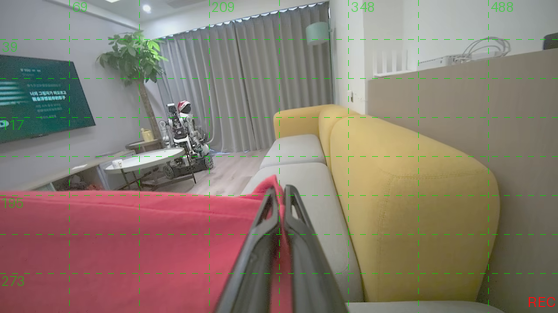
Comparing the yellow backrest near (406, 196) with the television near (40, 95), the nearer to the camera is the yellow backrest.
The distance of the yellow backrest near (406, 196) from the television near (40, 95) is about 3.07 m.
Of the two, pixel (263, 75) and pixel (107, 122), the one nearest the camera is pixel (107, 122).
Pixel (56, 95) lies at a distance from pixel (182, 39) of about 2.09 m.
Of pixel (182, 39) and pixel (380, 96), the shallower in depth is pixel (380, 96).
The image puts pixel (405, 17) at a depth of 1.39 m.
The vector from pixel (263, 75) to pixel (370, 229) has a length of 3.45 m.
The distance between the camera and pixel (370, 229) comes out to 0.60 m.
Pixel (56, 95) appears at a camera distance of 2.09 m.
